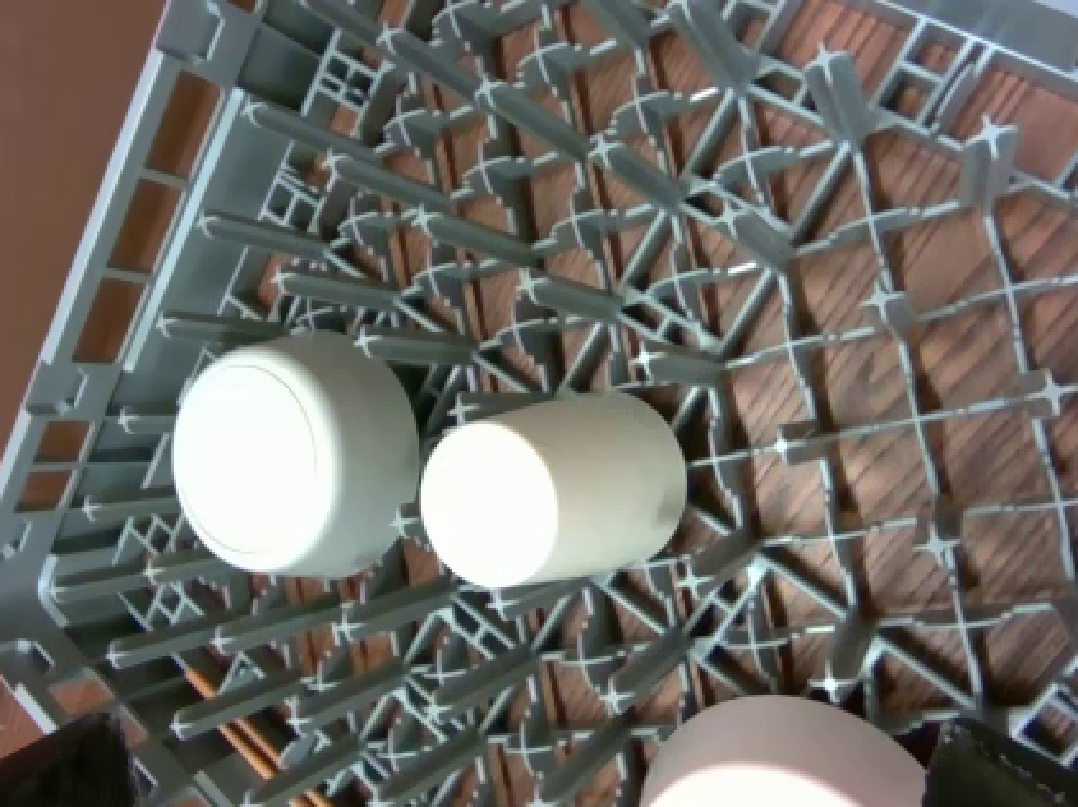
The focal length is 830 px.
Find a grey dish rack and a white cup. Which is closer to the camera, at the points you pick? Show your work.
Grey dish rack: at (106, 609), depth: about 50.0 cm
White cup: at (553, 483), depth: about 26.8 cm
Depths: 26.8 < 50.0
Answer: white cup
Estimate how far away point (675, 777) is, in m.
0.28
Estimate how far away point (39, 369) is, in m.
0.41
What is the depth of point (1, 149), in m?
0.40
